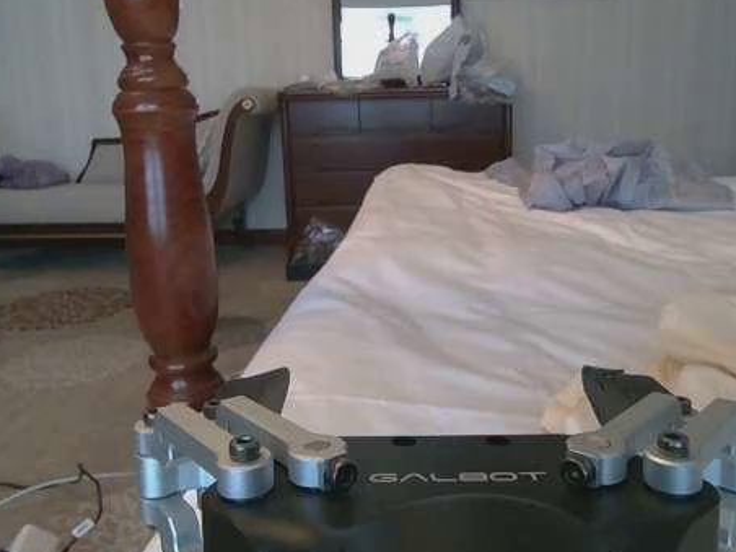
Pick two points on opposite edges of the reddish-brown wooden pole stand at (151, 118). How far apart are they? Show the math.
Physical span ≈ 7.9 cm
Opposite edges: (120, 122), (196, 114)
Apparent span = √((196 - 120)² + (122 - 114)²) = 76 px
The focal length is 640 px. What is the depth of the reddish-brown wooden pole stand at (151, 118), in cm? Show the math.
Depth = focal length × physical span / apparent span = 640 × 7.9 / 76 = 66.5 cm
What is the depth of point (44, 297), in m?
2.842
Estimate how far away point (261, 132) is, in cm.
338.8
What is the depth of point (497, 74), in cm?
317.7
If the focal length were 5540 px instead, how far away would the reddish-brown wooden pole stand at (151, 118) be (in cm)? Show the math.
Depth = focal length × physical span / apparent span = 5540 × 7.9 / 76 = 575.9 cm
